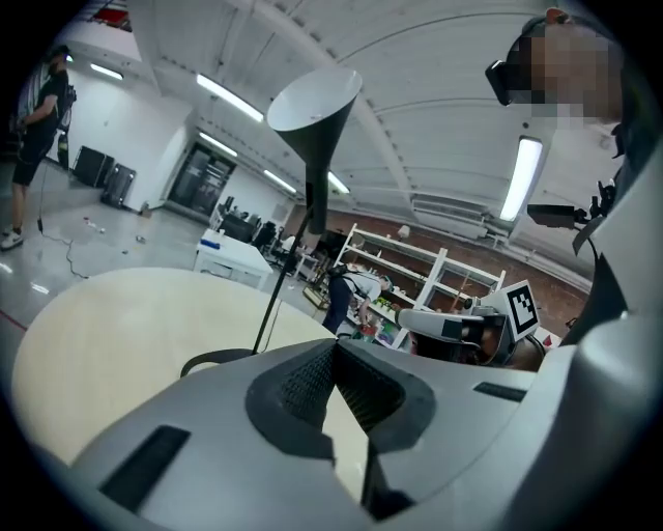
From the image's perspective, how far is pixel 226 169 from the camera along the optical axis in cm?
414.6

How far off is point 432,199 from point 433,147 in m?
1.01

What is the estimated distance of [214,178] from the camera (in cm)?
409.4

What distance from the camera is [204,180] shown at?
155.21 inches

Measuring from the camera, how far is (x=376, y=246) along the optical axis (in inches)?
149.96

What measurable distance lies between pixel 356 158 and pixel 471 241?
2655mm

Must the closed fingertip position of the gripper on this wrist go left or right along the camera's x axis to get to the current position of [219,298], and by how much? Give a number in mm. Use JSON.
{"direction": "left", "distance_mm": 459}

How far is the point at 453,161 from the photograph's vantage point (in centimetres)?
150.3

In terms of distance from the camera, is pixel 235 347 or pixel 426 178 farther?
pixel 426 178

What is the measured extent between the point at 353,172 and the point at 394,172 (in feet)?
3.83

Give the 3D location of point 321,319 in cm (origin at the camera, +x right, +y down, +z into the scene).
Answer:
(-16.7, 97.2, 265.2)

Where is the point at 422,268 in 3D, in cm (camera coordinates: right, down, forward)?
(188.1, 7.2, 296.8)

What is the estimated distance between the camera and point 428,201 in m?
2.37

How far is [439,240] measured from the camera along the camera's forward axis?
2.86m

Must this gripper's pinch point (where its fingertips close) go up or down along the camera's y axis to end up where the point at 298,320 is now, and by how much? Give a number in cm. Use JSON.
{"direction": "down", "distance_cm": 21.8}

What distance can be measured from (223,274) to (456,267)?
3760mm

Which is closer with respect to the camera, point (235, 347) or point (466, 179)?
point (235, 347)

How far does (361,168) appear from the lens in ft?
9.19

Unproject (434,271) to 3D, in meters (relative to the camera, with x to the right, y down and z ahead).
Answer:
(1.653, 0.105, 2.235)

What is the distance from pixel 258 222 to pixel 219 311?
411.1 centimetres

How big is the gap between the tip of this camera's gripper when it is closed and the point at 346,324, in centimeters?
304.6

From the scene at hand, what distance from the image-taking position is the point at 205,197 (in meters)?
4.19

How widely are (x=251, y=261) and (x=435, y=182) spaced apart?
2818 millimetres

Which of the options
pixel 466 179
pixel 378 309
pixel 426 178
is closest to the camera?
pixel 466 179

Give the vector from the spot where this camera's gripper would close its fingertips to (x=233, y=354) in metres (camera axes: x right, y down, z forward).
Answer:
(-0.250, 0.170, 0.211)

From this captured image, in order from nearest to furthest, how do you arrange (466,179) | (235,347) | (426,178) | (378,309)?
(235,347) < (466,179) < (426,178) < (378,309)
